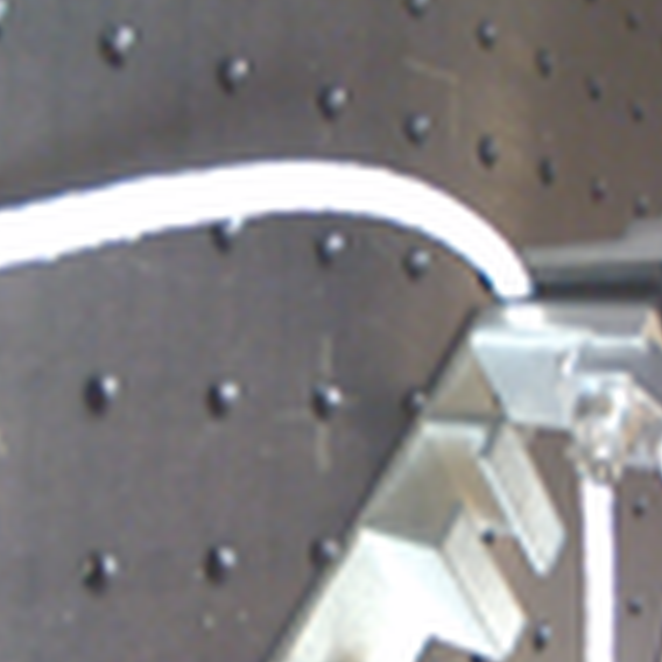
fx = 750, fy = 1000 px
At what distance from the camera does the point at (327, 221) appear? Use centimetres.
18.2 cm

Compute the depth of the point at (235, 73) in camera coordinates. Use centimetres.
16.7 cm

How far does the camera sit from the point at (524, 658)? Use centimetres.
22.0 cm

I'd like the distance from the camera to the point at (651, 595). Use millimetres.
265 mm

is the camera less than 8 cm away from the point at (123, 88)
No

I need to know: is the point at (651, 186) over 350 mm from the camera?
No

